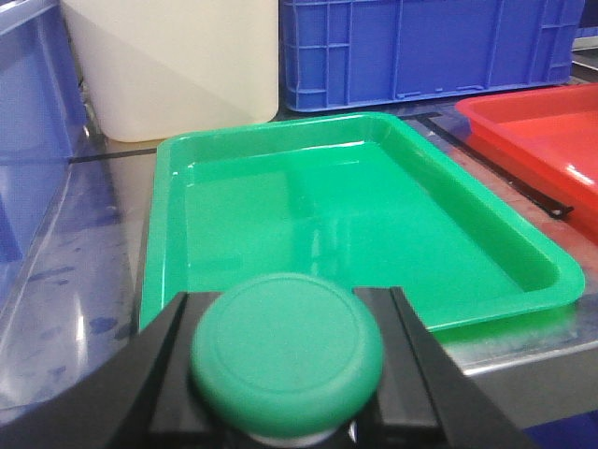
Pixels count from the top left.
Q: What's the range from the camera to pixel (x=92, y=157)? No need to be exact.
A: 0.53 m
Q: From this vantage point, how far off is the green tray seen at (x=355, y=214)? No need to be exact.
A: 0.40 m
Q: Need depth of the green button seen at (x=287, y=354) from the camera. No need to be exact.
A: 0.08 m
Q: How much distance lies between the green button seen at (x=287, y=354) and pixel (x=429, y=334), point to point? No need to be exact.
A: 0.03 m
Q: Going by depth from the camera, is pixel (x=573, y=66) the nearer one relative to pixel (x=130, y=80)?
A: no
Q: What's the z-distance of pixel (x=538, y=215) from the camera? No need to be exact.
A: 0.38 m
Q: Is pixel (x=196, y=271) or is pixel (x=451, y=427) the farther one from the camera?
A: pixel (x=196, y=271)
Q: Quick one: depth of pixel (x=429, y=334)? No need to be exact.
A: 0.09 m
